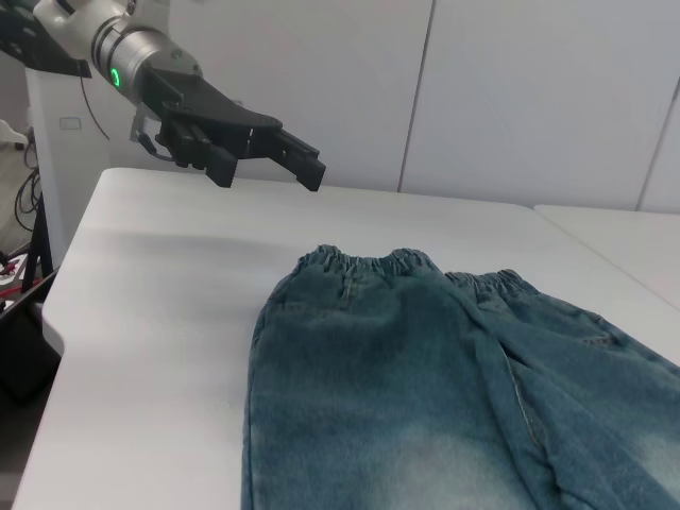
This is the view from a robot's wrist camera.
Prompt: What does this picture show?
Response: A robot arm with a black gripper is held above a white table where blue denim clothing is laid out.

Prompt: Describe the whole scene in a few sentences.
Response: Blue denim clothing with a gathered elastic waist lies on a white tabletop. A robot arm with a black two-fingered gripper and a green light reaches in from the upper left. Behind the table are plain pale panels, and some cables are visible at the left edge.

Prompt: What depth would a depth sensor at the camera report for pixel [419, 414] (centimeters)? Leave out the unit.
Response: 42.1

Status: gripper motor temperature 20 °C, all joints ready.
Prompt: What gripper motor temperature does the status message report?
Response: The gripper motor temperature is reported as 20 °C.

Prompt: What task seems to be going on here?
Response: Robotic handling of clothing, perhaps folding.

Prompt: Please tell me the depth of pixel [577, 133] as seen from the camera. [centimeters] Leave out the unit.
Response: 93.3

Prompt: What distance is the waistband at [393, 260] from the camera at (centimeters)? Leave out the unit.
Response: 62.1

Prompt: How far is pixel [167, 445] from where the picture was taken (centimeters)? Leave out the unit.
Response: 38.5

